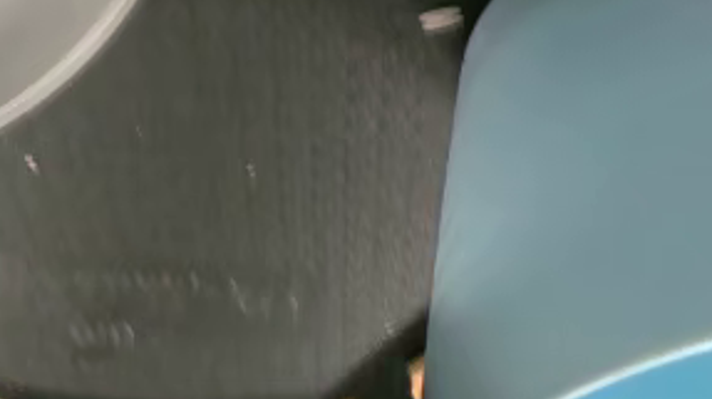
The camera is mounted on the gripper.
| point 529,298 camera depth (millimeters) | 75 |
| point 606,154 z-depth (millimeters) | 82 |
| point 480,65 observed depth (millimeters) | 122 |
| distance camera to point 358,303 (millimeters) | 194 |
| estimated depth of point 420,244 (millimeters) | 178 |
| depth at point 584,45 (millimeters) | 100 |
| camera-to-point 539,26 distance (millimeters) | 111 |
